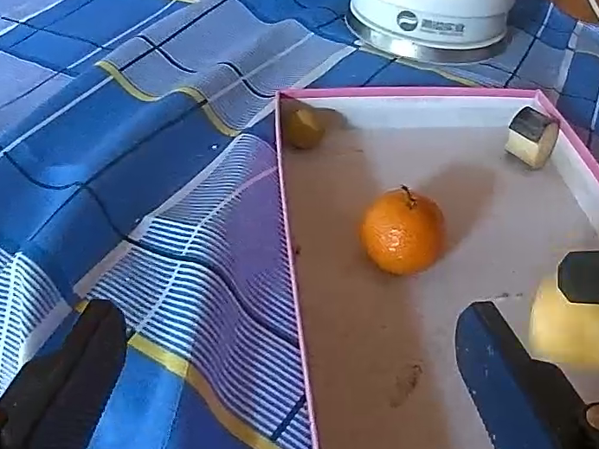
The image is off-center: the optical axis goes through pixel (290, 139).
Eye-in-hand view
Could you estimate the x, y, z coordinates of the tangerine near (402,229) relative to the camera? I'd like them in inches, and the axes are x right, y up, z backward.

[2.0, -1.2, -9.5]

Using a camera-centered coordinate system with x right, y up, z backward, where is the yellow peeled chunk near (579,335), in inches?

[4.2, -2.5, -6.7]

